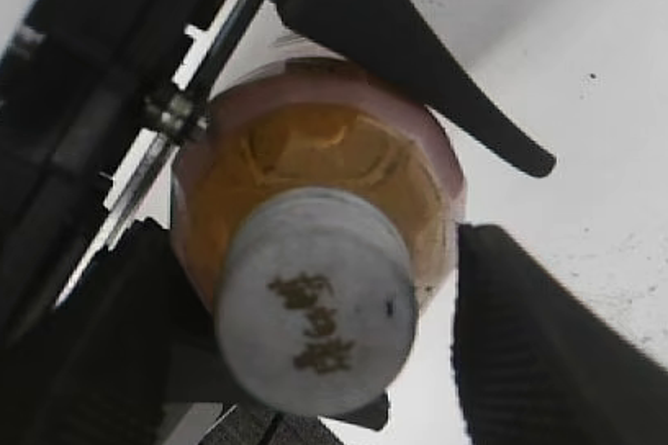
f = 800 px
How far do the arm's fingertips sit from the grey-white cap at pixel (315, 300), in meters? 0.010
